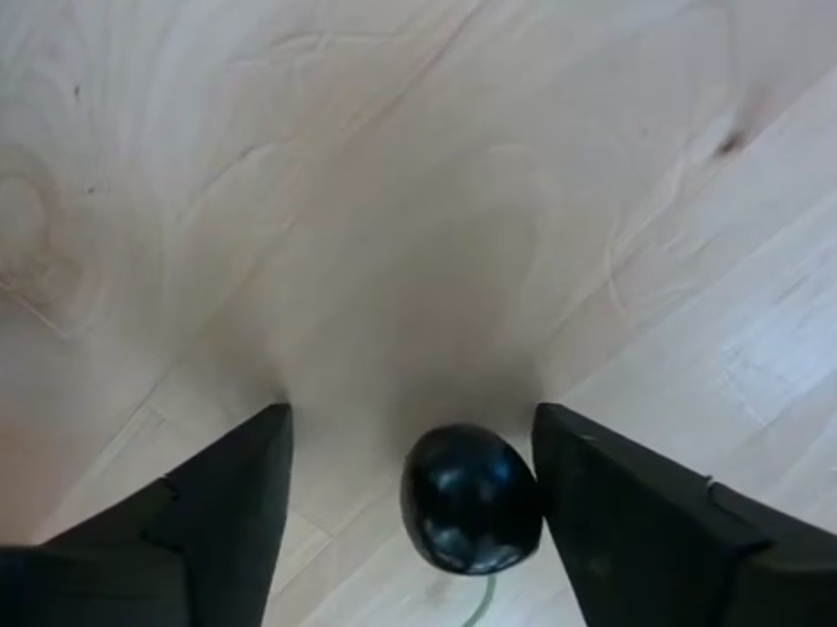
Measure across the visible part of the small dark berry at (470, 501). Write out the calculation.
Physical size ~ 2.4 cm
Edge pixels: (465, 574), (477, 427)
Apparent size = sqrt((477 - 465)**2 + (574 - 427)**2) = 147 px
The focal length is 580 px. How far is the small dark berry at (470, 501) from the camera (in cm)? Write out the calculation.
Depth = focal length * physical size / apparent size = 580 * 2.4 / 147 = 9.5 cm
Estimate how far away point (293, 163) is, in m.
0.094
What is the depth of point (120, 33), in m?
0.086
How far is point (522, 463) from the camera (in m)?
0.090
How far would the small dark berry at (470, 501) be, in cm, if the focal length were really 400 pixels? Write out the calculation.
Depth = focal length * physical size / apparent size = 400 * 2.4 / 147 = 6.5 cm
